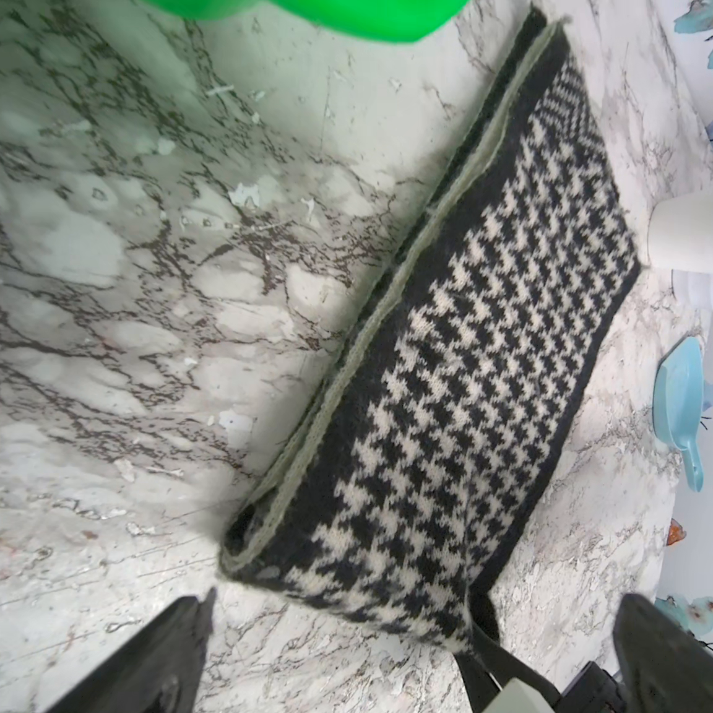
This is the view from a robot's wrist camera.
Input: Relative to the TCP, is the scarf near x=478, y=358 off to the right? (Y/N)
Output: Y
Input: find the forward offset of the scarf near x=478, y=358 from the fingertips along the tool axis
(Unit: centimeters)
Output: roughly 16.8 cm
